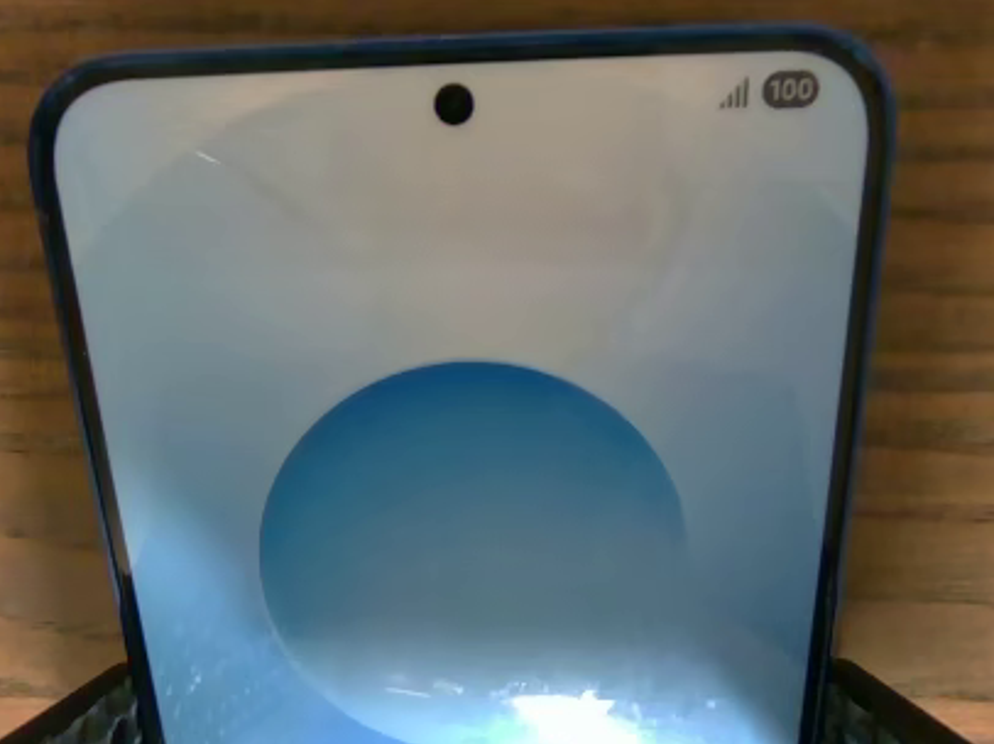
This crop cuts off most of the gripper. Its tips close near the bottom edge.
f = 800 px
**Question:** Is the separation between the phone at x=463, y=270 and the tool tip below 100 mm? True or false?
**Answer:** true

